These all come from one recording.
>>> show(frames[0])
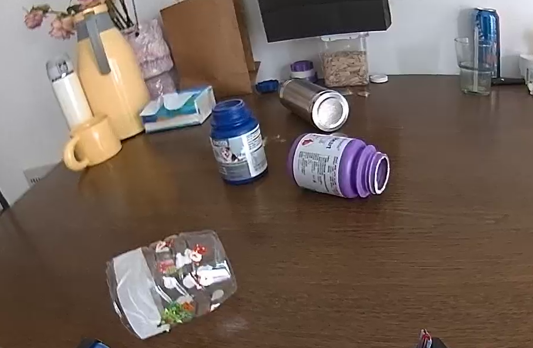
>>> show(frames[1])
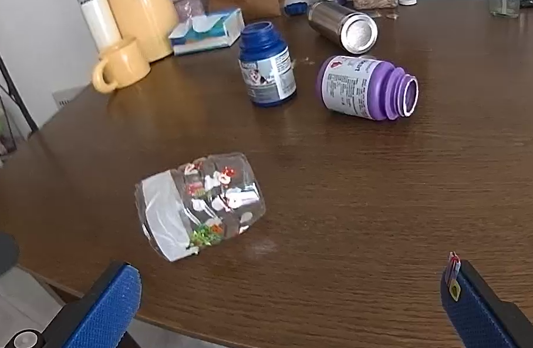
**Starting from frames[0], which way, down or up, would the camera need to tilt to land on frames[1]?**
down

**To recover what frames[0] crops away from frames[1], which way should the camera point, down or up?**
down

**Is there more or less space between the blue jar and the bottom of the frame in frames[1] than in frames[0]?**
more

